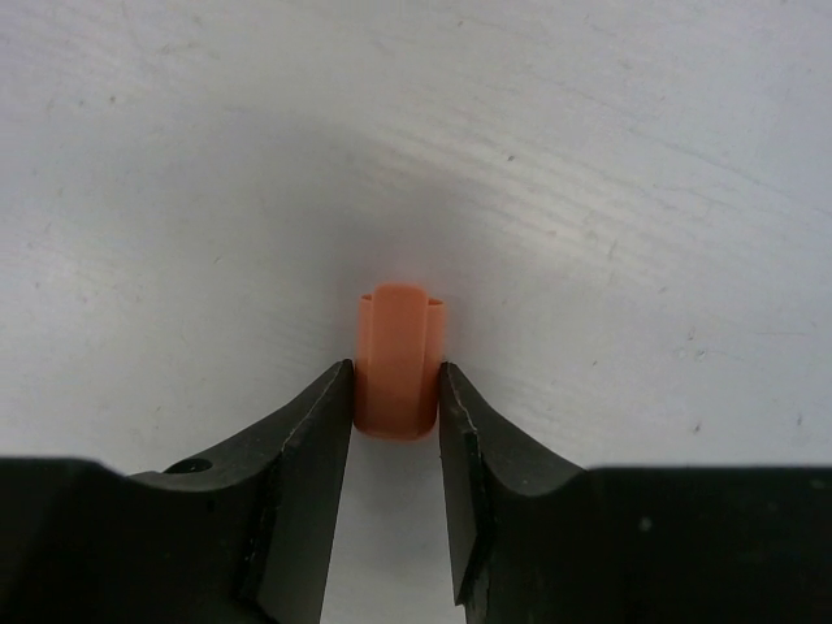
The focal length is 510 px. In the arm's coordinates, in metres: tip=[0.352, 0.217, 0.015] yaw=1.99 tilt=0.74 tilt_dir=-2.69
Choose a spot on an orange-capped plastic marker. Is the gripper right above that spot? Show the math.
Orange-capped plastic marker: pixel (399, 319)
Where the gripper would land: (394, 376)
Error right in the picture: about 0.002 m
Error up in the picture: about 0.019 m
Picture right, in the arm's axes = (cos(yaw), sin(yaw)) = (cos(1.99), sin(1.99)) = (-0.407, 0.913)
Picture up, in the arm's axes = (-sin(yaw), cos(yaw)) = (-0.913, -0.407)
Move = error right * picture right + error up * picture up = 0.002 * (-0.407, 0.913) + 0.019 * (-0.913, -0.407) = (-0.018, -0.006) m
Target = tip + move = (0.352, 0.217) + (-0.018, -0.006) = (0.334, 0.211) m
Distance to move = sqrt((-0.018)^2 + (-0.006)^2) = 0.019 m
Lined up (within 0.02 m)? 0.019 < 0.02, so yes
